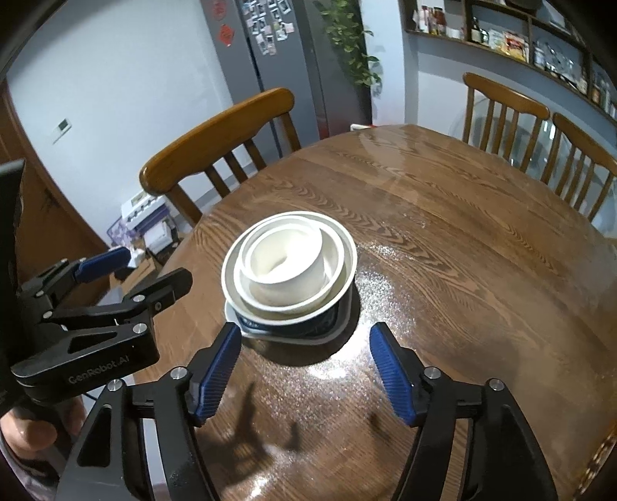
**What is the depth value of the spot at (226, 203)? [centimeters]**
43.8 cm

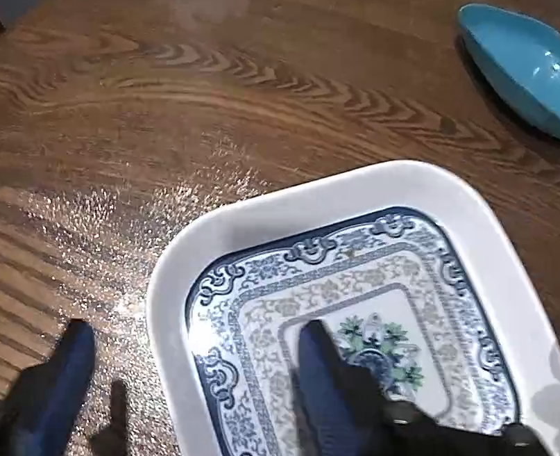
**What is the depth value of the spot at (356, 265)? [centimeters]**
16.9 cm

